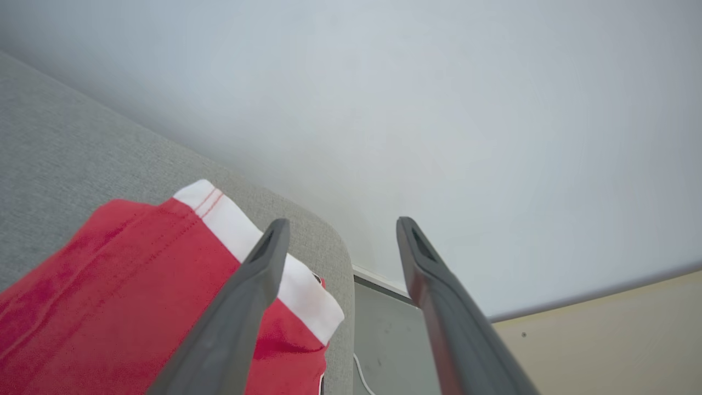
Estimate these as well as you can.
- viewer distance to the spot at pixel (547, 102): 13.3 inches
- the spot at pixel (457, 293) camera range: 3.0 inches
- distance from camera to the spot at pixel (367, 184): 18.6 inches
